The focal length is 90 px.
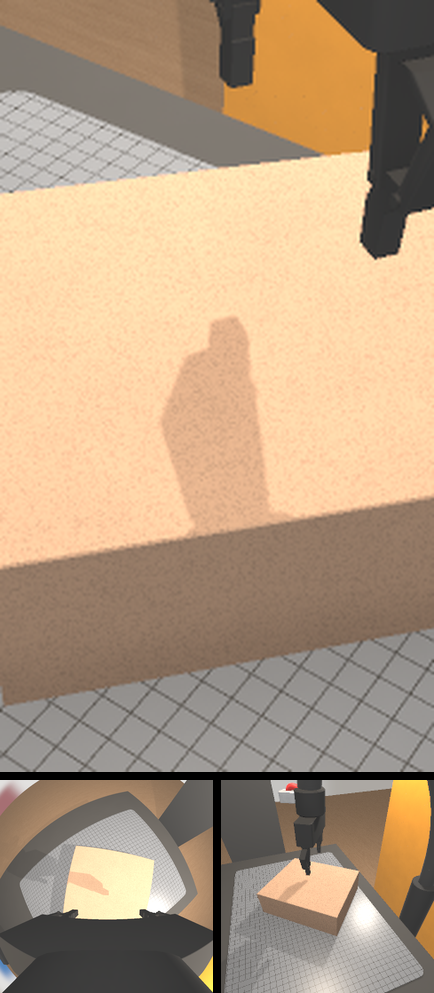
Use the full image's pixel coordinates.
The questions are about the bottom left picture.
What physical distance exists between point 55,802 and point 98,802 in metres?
1.625

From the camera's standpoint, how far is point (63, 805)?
1042 mm

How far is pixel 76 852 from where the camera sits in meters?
0.225

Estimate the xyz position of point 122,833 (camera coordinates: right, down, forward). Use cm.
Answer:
(5.8, -19.2, 30.1)

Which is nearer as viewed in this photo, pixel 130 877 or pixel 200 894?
pixel 130 877

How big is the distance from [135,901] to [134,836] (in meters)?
0.237

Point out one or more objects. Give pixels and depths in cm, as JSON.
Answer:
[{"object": "box", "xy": [108, 884], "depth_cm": 22.2}]

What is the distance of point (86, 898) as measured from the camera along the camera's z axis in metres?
0.223

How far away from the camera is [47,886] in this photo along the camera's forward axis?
304mm

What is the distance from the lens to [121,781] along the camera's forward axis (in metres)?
1.035

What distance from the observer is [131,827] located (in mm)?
301

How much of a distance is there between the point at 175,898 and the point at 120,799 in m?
0.493

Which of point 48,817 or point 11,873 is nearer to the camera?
point 11,873

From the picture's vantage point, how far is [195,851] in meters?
0.998

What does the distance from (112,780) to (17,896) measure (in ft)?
7.821

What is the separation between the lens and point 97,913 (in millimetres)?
222

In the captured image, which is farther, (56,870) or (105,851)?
(56,870)

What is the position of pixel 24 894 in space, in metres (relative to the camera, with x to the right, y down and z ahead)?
(-0.358, 0.034, 0.305)
